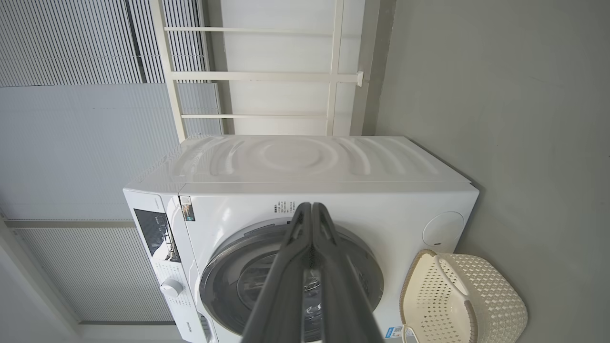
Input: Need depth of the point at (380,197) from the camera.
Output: About 0.46 m
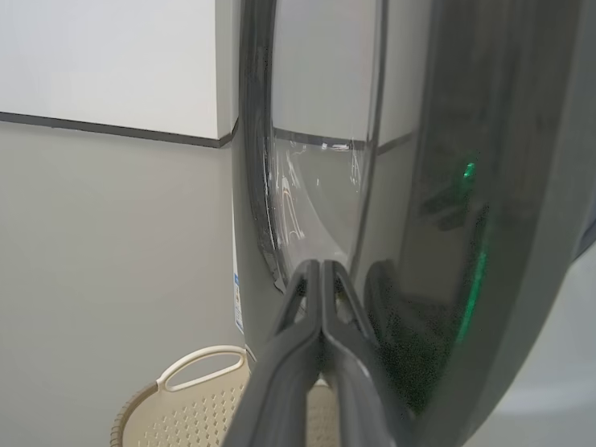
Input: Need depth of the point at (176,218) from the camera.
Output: About 1.01 m
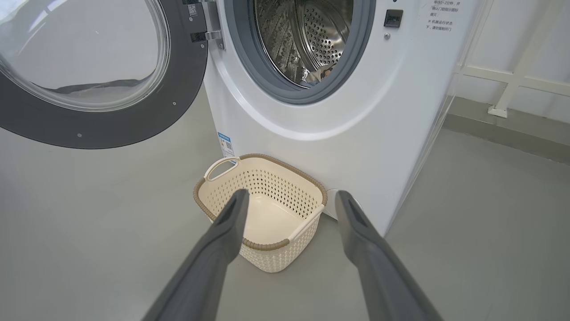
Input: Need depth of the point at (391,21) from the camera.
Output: About 0.28 m
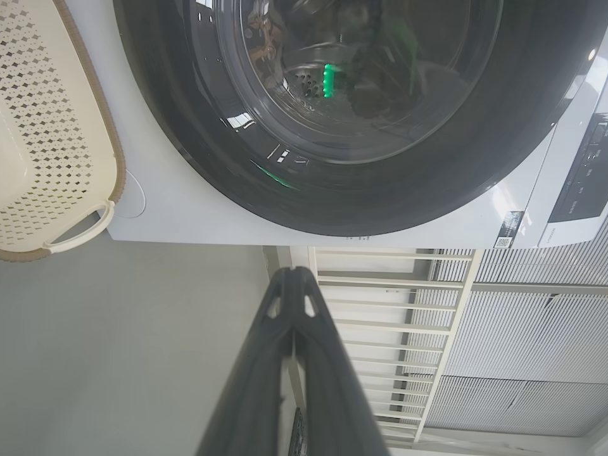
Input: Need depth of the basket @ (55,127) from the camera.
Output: About 0.39 m
